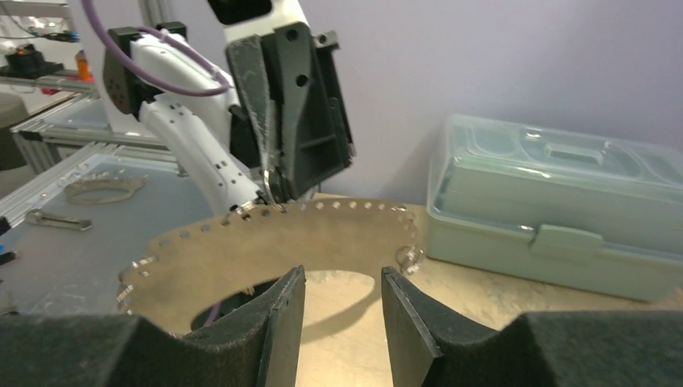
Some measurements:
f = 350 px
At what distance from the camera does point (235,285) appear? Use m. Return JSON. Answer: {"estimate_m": 0.189}
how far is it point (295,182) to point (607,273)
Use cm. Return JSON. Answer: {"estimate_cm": 60.1}
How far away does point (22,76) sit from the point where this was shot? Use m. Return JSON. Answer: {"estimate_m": 1.275}
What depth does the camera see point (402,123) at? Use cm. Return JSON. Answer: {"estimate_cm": 71.5}
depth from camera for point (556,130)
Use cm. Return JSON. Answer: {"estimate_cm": 63.1}
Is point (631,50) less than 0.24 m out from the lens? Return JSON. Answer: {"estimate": false}
